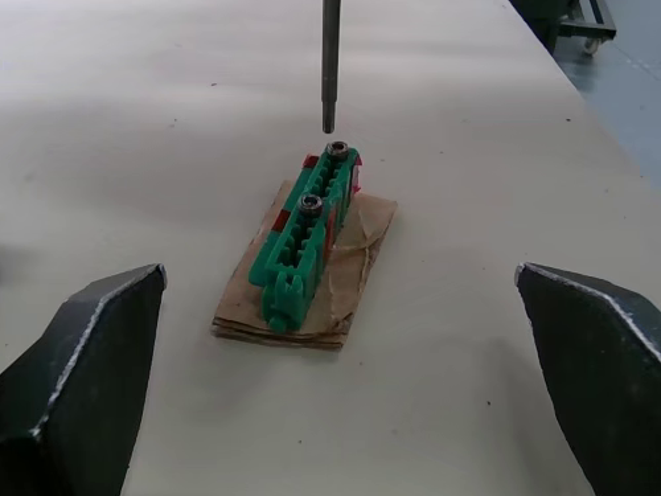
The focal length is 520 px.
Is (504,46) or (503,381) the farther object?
(504,46)

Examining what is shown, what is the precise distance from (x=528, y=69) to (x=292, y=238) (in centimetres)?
14.2

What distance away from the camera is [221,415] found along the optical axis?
0.097 metres

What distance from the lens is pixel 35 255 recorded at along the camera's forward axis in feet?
0.408

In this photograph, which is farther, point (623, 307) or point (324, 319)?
point (324, 319)

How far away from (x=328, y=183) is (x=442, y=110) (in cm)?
7.4

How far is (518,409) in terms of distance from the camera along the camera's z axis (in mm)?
99

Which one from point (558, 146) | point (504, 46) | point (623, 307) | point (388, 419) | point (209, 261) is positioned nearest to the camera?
point (623, 307)

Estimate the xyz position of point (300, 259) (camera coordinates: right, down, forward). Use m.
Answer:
(-0.006, 0.002, 0.102)

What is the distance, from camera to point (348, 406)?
0.326 feet

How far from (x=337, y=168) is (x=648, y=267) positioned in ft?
0.253

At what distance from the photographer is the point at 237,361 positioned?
0.105 meters

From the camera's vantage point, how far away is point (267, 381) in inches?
4.02

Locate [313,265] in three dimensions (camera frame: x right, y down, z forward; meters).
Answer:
(-0.003, 0.003, 0.103)

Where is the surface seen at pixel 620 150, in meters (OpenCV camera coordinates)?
(0.088, -0.030, 0.162)

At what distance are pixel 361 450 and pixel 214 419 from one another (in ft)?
0.091

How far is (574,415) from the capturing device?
0.080m

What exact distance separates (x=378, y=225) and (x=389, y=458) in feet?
0.185

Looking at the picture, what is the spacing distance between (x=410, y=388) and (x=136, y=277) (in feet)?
0.182

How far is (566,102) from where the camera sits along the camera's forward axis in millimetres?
183

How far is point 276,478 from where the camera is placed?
0.089 meters

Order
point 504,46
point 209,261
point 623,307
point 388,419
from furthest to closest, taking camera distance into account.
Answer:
point 504,46, point 209,261, point 388,419, point 623,307

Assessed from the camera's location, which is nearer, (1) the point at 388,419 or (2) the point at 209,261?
(1) the point at 388,419
